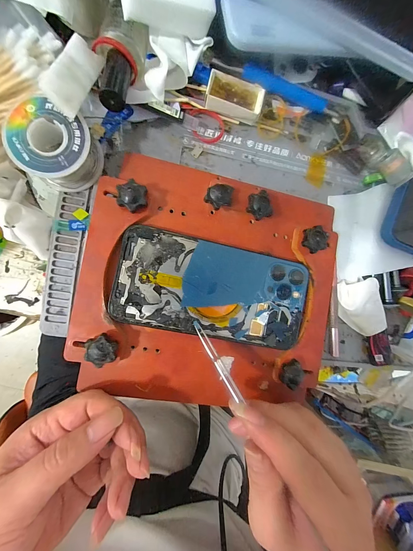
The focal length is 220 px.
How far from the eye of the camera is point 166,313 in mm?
179

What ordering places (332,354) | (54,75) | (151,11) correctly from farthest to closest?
(332,354) → (151,11) → (54,75)

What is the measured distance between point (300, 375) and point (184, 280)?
0.409 feet

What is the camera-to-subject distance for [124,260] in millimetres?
174

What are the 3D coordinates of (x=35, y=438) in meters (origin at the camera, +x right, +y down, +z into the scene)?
(-0.113, 0.107, 0.146)

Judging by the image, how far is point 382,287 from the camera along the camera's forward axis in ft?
0.737

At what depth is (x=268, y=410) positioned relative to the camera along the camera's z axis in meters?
0.155

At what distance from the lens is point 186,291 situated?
0.180 metres

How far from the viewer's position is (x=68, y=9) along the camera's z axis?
0.496 feet

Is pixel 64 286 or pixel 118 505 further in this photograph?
pixel 64 286

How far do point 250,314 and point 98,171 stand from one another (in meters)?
0.173

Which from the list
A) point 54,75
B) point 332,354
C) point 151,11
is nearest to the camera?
point 54,75

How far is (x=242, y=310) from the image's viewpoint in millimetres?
188

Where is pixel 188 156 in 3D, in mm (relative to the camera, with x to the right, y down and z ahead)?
(-16, -107, 200)

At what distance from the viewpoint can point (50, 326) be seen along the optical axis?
7.25 inches

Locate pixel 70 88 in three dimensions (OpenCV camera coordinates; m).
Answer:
(-0.086, -0.118, 0.140)

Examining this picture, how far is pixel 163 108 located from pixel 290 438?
25.5cm

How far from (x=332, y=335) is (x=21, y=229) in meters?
0.283

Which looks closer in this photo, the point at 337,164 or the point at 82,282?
the point at 82,282

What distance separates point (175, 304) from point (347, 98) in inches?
9.92

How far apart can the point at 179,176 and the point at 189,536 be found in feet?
1.080

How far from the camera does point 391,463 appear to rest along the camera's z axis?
40.1 centimetres

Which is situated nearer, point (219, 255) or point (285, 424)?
point (285, 424)
